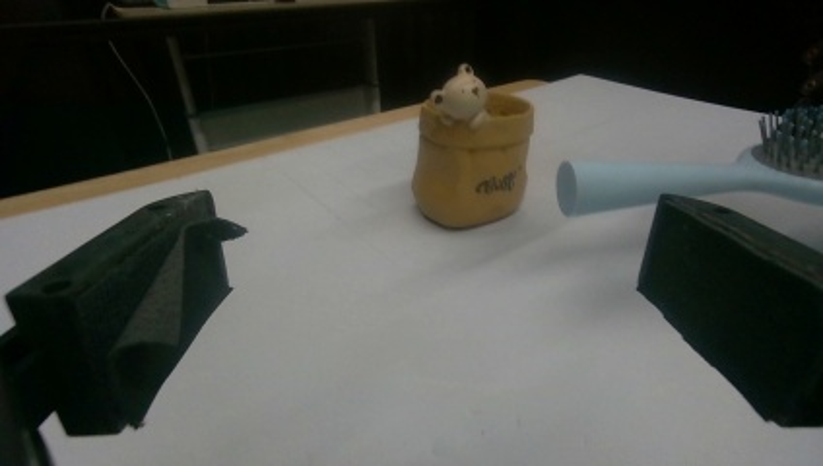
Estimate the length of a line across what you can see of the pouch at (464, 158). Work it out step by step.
Real size ≈ 10.1 cm
Edges: (417, 153), (525, 165)
Apparent size = √((525 - 417)² + (165 - 153)²) = 109 px
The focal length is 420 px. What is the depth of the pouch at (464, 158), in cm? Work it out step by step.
Distance from the camera = focal length × real size / apparent size = 420 × 10.1 / 109 = 38.9 cm
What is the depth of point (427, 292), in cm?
31.1
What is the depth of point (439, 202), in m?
0.385
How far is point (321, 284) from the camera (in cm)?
31.9
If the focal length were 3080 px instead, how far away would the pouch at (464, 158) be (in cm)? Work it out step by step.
Distance from the camera = focal length × real size / apparent size = 3080 × 10.1 / 109 = 285.4 cm
